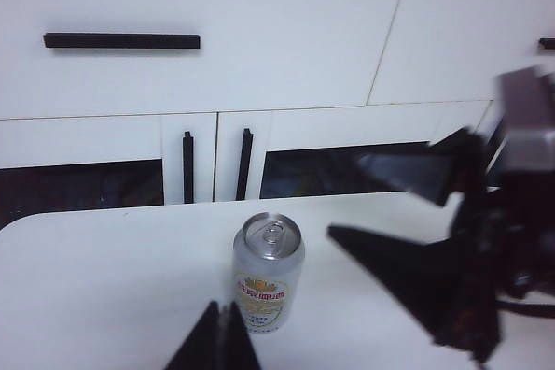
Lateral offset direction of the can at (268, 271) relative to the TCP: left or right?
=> right
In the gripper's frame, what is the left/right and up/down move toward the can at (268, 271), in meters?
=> right: 0.010, down: 0.189
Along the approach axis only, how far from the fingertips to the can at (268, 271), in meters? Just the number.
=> 0.201
